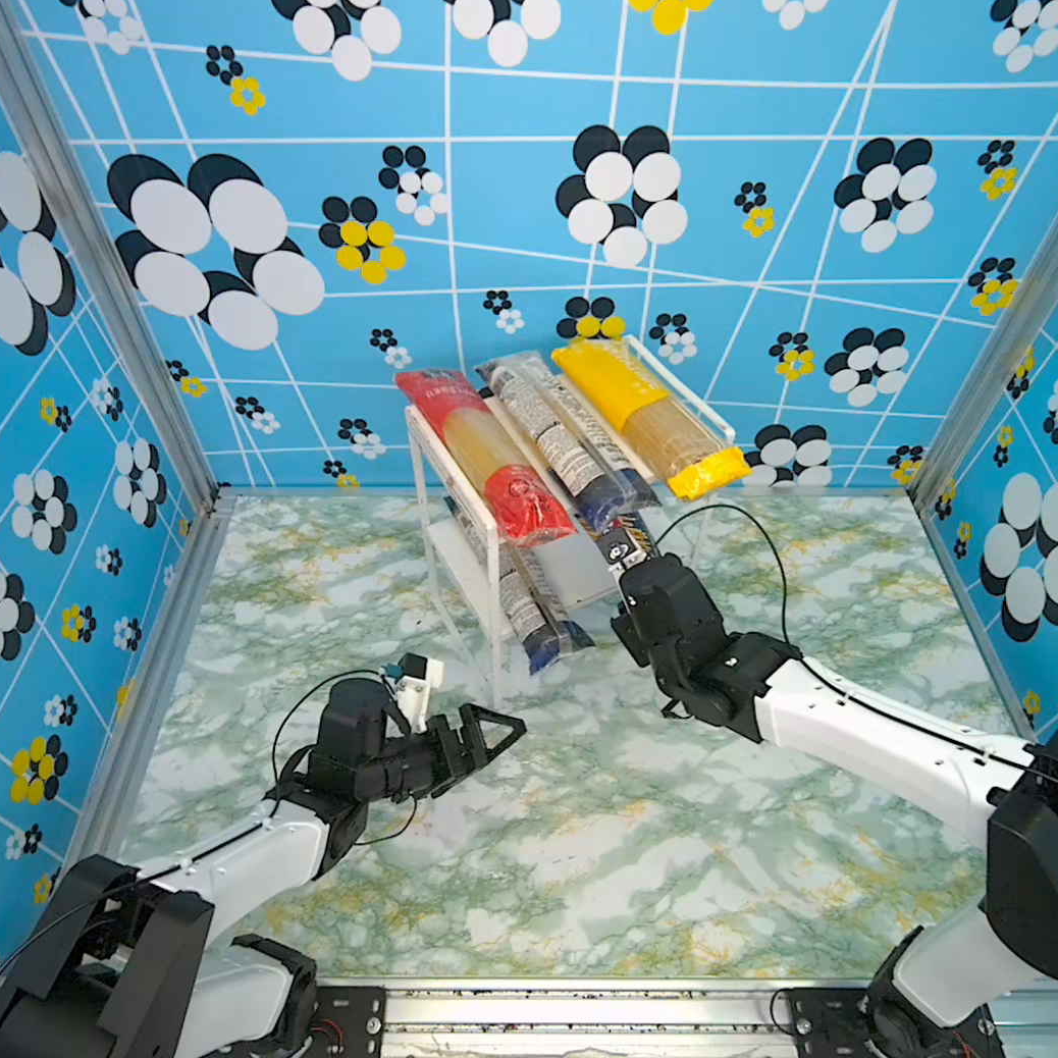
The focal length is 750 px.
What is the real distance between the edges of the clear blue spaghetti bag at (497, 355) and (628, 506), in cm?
26.2
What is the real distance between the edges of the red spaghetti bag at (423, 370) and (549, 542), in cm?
26.2
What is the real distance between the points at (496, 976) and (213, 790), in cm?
40.2
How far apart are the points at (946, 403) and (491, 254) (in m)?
0.72
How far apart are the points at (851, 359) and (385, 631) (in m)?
0.77
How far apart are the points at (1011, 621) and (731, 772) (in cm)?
47.9
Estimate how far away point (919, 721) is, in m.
0.52
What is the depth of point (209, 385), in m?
1.11
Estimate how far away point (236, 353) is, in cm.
106.9
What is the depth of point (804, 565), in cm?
113.1
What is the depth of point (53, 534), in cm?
88.3
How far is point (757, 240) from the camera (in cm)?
94.7
